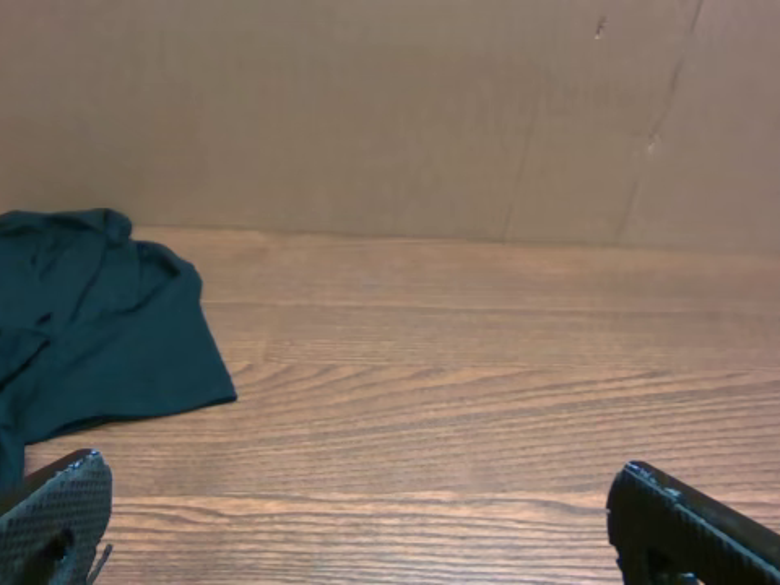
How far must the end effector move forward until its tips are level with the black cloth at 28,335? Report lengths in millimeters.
252 millimetres
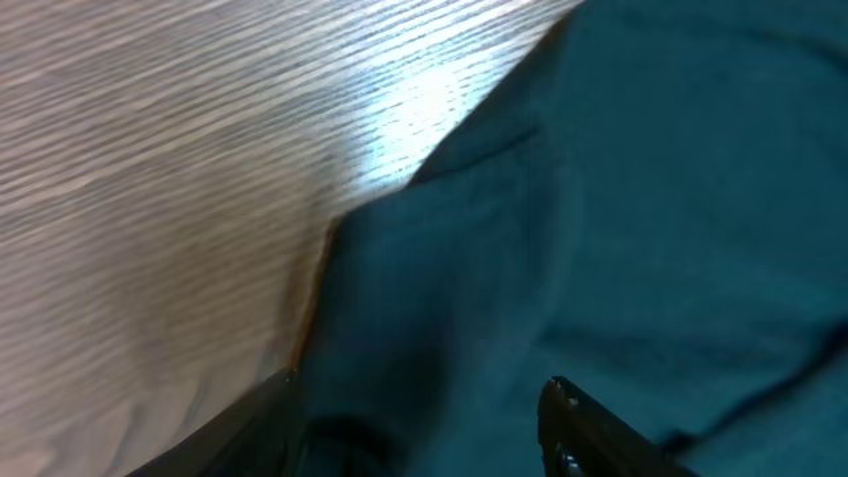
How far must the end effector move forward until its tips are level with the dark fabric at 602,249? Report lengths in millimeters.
111 millimetres
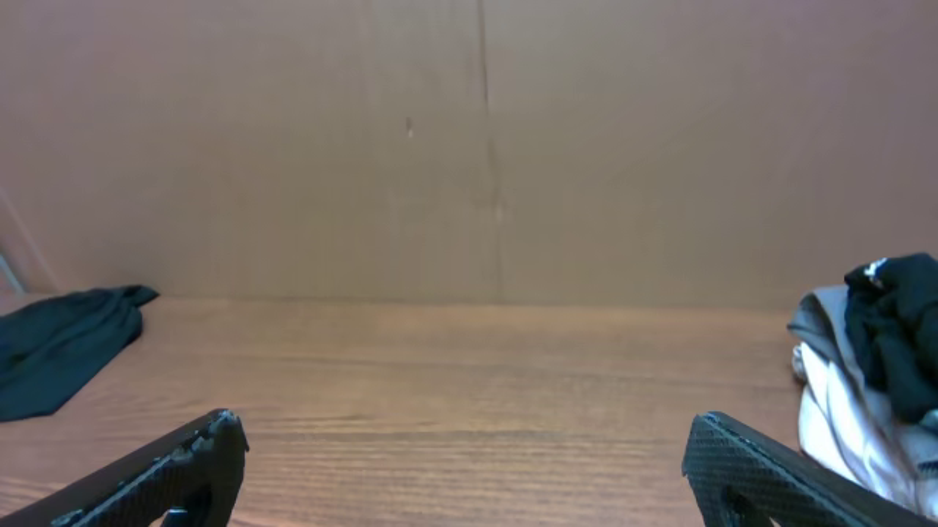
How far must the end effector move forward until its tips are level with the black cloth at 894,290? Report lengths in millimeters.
227 millimetres
